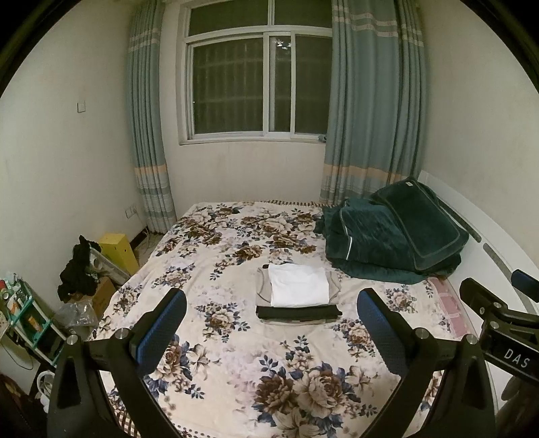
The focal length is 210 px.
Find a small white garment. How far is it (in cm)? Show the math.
Location: (296, 285)
Edges: (271, 286), (328, 284)
Size in the image = sqrt((328 - 271)**2 + (286 - 284)**2) = 57 px
Real size ~ 21.6 cm
Distance from the camera = focal length * real size / size in the image = 210 * 21.6 / 57 = 79.6 cm
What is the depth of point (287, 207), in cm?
159.3
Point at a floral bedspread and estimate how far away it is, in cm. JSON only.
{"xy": [231, 374], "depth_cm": 56.0}
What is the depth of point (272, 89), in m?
1.466
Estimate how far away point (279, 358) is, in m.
0.626
